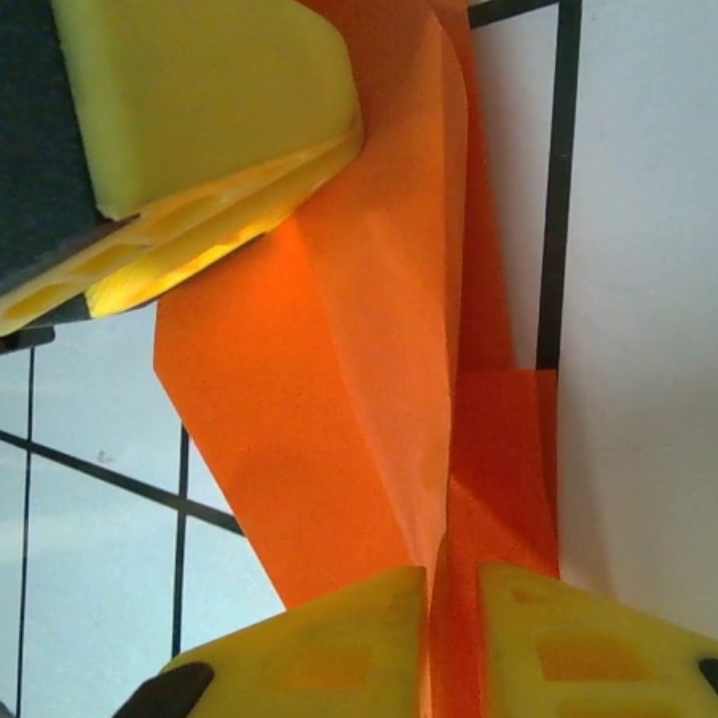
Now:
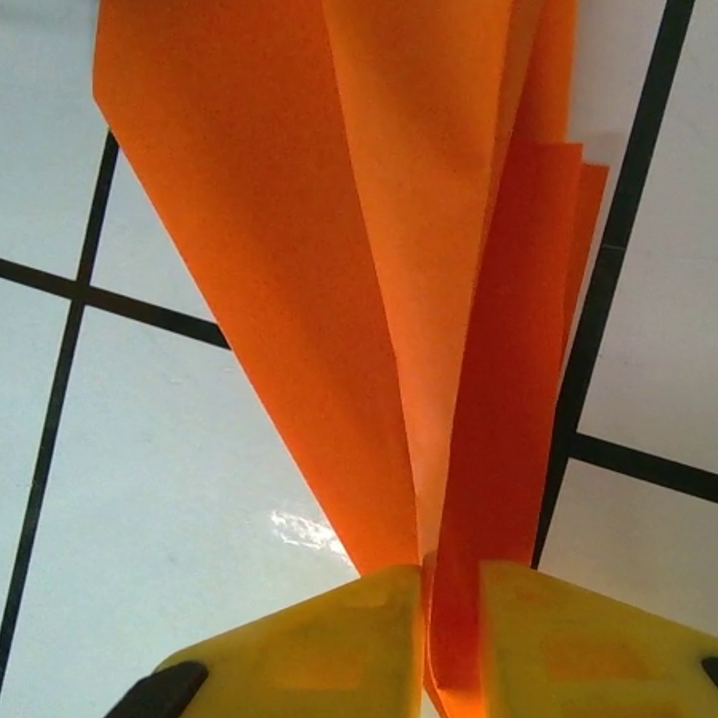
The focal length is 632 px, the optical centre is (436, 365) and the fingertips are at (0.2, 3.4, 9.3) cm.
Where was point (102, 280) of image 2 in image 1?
[194, 494]
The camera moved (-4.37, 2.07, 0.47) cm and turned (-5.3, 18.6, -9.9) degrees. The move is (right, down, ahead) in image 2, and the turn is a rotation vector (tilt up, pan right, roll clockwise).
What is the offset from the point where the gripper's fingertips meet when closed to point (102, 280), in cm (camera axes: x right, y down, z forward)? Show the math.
Match in image 1: (194, 494)
Lens distortion: small
Corrected for the turn = (194, 494) rotated by (5.3, -18.6, 9.9) degrees = (-99, 383)
Shift in x = -99 − 102 = -201 px
Pixels from centre = -99 − 436 = -535 px
Depth = (focal length × move right − pixels from centre × move ahead) ÷ shift = (632 × (-4.37) − (-535) × 0.47) ÷ (-201) = (-2761.84 − (-251.45)) ÷ (-201) = -2510.39 ÷ (-201) = 12.5 cm
Right of the camera = (x − centre x) × depth ÷ focal length = (102 − 436) × 12.5 ÷ 632 = -6.6 cm
Down from the camera = (y − centre y) × depth ÷ focal length = (280 − 365) × 12.5 ÷ 632 = -1.7 cm
From the fingertips = (right, down, depth) − fingertips = (-6.6, -1.7, 12.5) − (0.2, 3.4, 9.3) = (-6.8, -5.1, 3.2) cm
Between the fingers? no
